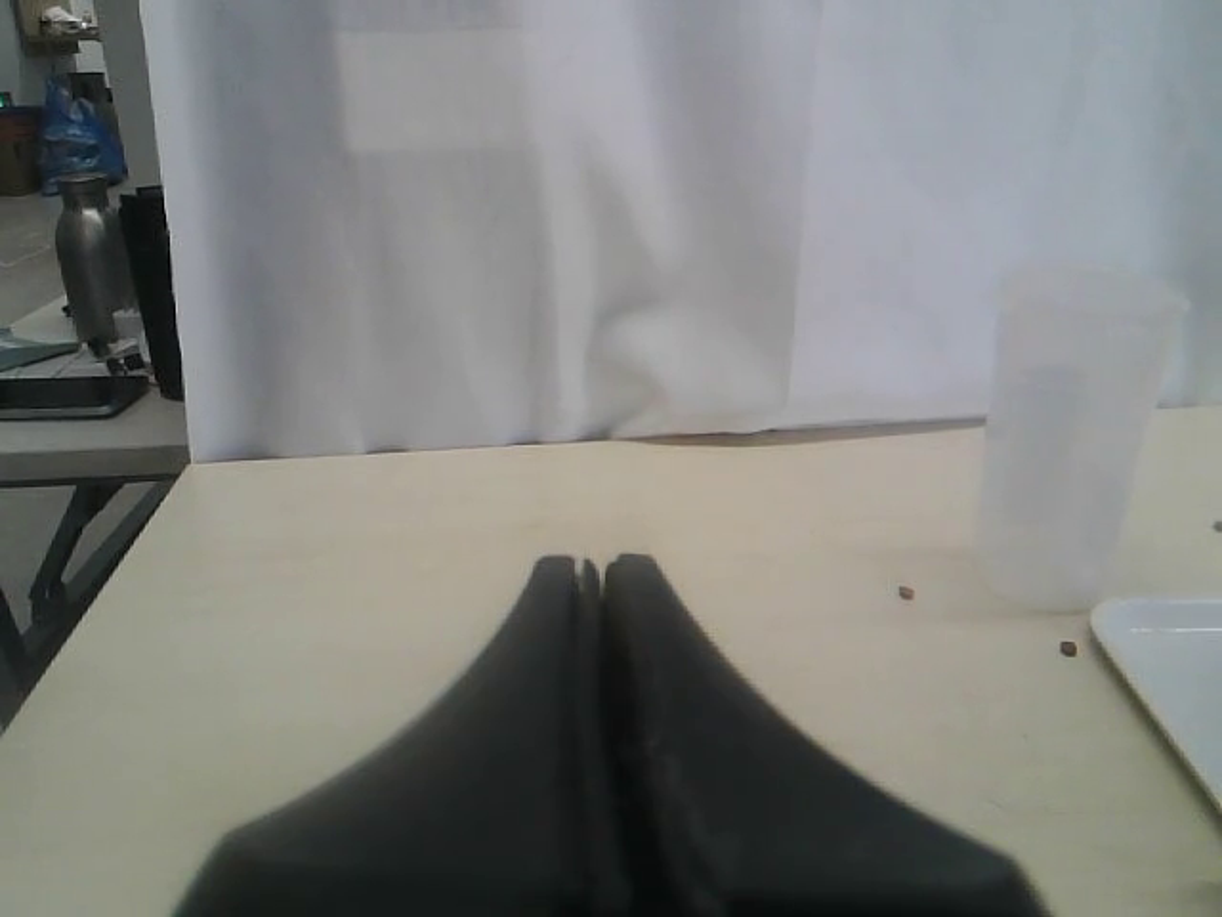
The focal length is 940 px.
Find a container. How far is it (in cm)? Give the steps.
Pixel: (1070, 442)
Opposite edges: (1048, 610), (1098, 264)
Size in the image = √((1098 − 1048)² + (610 − 264)²) = 350 px
True size ≈ 18.4 cm
Distance from the camera = focal length × true size / size in the image = 940 × 18.4 / 350 = 49.4 cm
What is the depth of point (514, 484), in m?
0.673
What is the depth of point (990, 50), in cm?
63.1
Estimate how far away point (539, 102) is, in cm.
62.2
